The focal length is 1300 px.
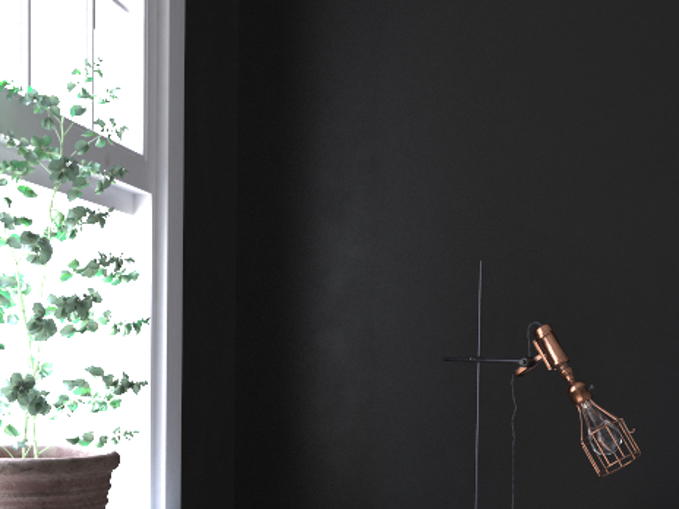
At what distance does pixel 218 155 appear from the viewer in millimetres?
5110

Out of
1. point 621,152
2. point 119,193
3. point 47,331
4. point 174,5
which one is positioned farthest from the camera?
point 621,152

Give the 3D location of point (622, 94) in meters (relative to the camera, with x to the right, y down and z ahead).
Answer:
(1.13, -0.64, 5.24)

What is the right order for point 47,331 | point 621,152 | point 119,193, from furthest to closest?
point 621,152, point 119,193, point 47,331

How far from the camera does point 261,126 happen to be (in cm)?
543

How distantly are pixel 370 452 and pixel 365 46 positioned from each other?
1658mm

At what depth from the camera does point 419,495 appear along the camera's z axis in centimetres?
525

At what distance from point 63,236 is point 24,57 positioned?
0.42m

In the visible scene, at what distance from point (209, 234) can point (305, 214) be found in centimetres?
56

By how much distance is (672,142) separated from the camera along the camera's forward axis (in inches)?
205

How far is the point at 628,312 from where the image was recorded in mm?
5182

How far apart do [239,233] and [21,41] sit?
8.43 ft

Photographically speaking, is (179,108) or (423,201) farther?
(423,201)

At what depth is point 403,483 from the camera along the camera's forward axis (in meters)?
5.26

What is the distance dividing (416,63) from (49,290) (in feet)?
6.78

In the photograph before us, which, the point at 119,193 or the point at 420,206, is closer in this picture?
the point at 119,193

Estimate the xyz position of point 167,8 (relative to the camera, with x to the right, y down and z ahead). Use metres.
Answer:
(-0.50, -0.71, 3.88)

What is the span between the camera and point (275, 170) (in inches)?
213

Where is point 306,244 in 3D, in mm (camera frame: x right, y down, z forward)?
(-134, -36, 5377)

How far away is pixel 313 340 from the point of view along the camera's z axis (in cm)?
535

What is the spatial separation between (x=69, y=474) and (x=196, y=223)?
2307mm

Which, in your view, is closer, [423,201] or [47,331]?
[47,331]

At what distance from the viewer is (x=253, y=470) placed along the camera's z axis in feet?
17.5
